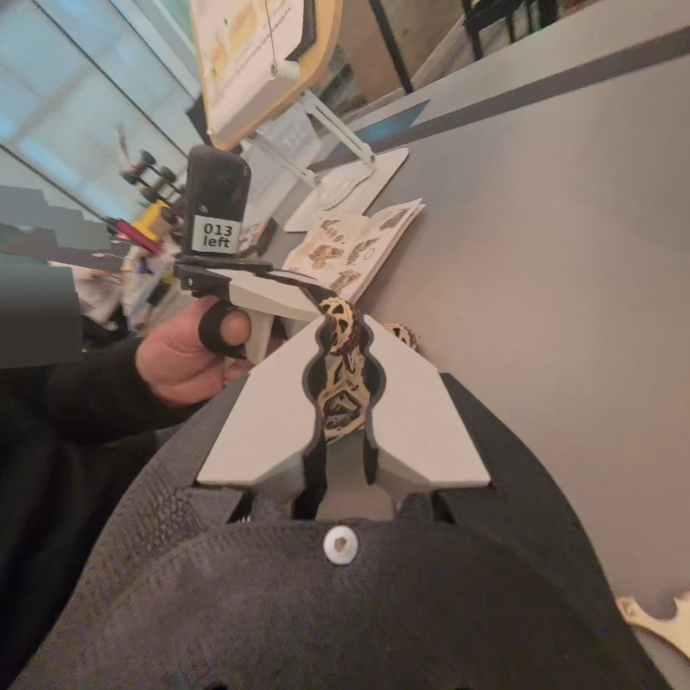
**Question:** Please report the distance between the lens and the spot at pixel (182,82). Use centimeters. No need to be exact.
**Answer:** Roughly 413 cm

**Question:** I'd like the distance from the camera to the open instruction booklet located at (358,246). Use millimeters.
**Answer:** Roughly 340 mm

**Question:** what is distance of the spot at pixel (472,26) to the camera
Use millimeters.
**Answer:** Roughly 1446 mm

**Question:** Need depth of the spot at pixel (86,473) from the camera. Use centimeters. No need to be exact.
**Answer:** Roughly 28 cm

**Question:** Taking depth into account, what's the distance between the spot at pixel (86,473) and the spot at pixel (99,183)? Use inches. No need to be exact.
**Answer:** Roughly 211 in

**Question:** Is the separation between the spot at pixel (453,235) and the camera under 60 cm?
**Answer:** Yes

